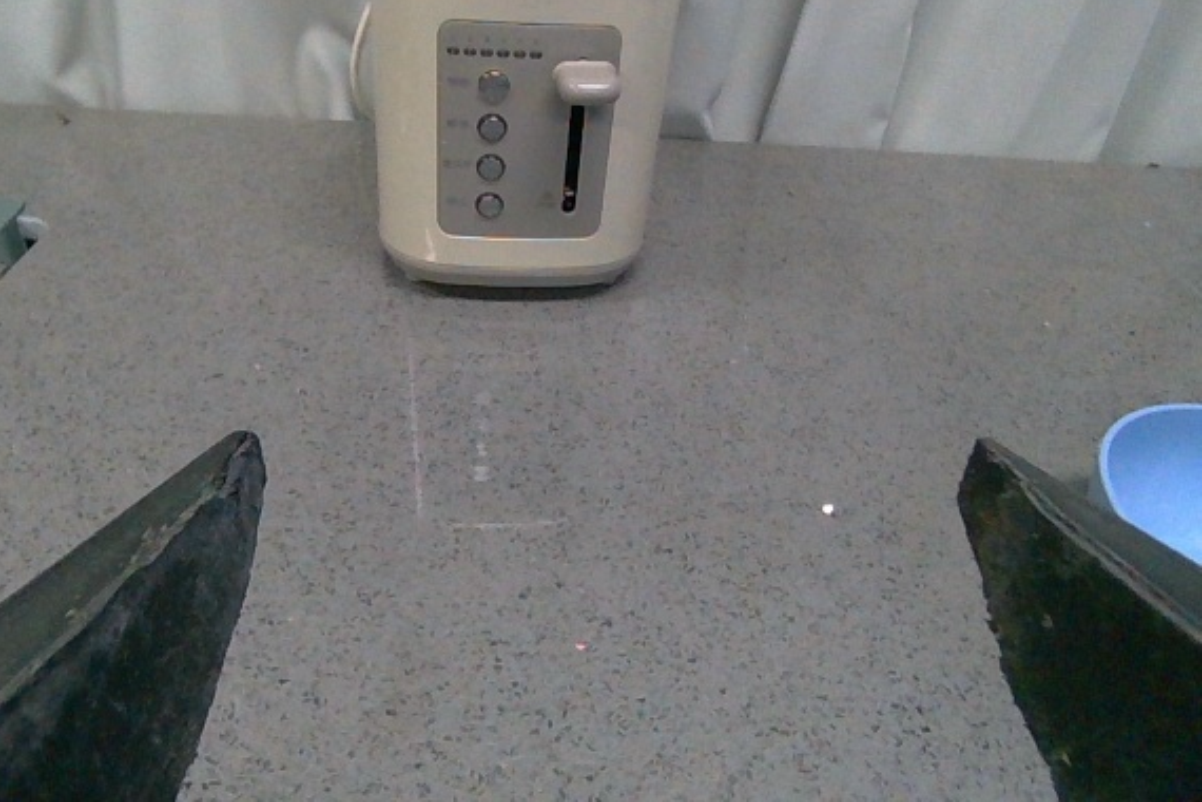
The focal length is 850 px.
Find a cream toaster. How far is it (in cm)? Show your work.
Pixel: (519, 26)
Opposite edges: (371, 77), (662, 90)
Size in pixels = √((662 − 371)² + (90 − 77)²) = 291 px
Physical size ≈ 14.5 cm
Depth = focal length × physical size / size in pixels = 850 × 14.5 / 291 = 42.4 cm
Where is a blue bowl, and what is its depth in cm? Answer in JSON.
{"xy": [1148, 484], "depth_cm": 35.0}
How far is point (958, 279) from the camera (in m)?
0.54
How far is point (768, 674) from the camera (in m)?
0.29
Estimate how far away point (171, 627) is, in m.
0.08
